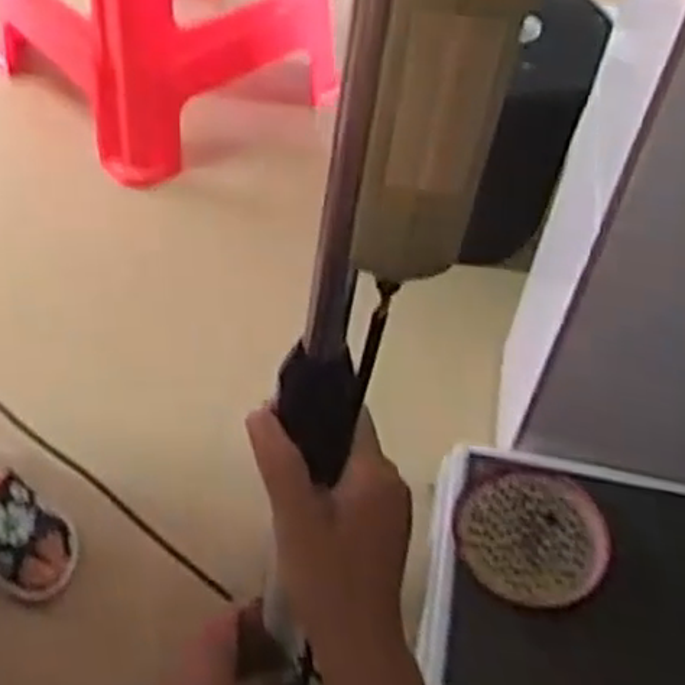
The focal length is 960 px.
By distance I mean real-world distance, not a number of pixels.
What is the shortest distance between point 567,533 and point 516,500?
0.06 m

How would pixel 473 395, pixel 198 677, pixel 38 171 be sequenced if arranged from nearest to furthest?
pixel 198 677 → pixel 473 395 → pixel 38 171

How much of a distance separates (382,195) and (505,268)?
872 mm

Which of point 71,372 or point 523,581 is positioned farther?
point 71,372

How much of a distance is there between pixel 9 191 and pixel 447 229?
1.90 meters

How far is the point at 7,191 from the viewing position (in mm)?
2045

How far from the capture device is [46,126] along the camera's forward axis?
1977 millimetres

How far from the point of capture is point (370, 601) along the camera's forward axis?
429 millimetres

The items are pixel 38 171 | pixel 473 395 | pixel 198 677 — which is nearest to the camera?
pixel 198 677

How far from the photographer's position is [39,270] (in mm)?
2102

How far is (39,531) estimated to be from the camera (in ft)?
3.10

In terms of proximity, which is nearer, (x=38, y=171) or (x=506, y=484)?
(x=506, y=484)

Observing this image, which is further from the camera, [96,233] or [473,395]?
[96,233]

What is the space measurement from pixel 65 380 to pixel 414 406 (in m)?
1.22

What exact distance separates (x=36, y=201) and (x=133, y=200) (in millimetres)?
212

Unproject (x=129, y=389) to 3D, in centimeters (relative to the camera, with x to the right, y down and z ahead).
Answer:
(-48.0, 10.6, 215.2)

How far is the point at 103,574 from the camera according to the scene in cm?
95.9

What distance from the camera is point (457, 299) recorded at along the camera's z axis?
3.784ft

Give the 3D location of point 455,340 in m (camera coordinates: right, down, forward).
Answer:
(0.136, -0.003, 1.154)

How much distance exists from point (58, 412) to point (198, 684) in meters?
1.70

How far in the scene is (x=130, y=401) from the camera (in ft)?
7.03

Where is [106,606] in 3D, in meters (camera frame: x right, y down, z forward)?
(-0.236, 0.263, 0.953)

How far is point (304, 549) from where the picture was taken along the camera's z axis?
1.412ft
